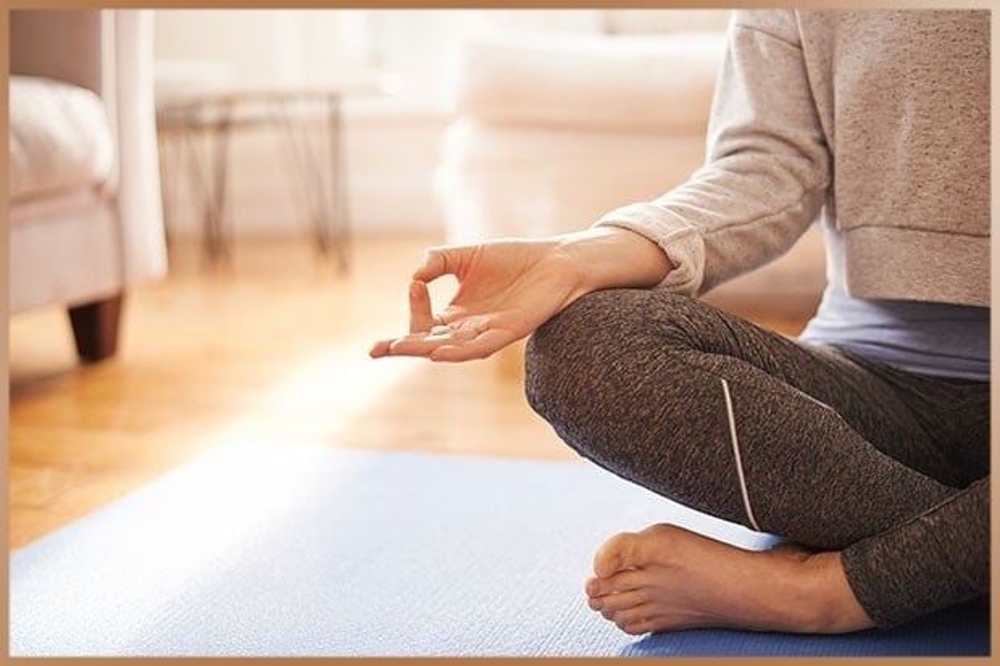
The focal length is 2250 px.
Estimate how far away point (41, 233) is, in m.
2.98
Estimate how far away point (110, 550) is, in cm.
212.7
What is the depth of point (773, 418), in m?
1.76
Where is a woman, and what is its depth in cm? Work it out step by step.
Position in the image: (758, 392)
Edges: (691, 624), (870, 15)
Apparent size = sqrt((870 - 691)**2 + (624 - 15)**2) = 635 px
Real size ~ 51.1 cm
Distance = focal length * real size / apparent size = 2250 * 51.1 / 635 = 181.1 cm
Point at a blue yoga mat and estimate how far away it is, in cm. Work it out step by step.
Position in the image: (373, 566)
Edges: (18, 558), (986, 615)
Apparent size = sqrt((986 - 18)**2 + (615 - 558)**2) = 970 px
Real size ~ 89.0 cm
Distance = focal length * real size / apparent size = 2250 * 89.0 / 970 = 206.4 cm
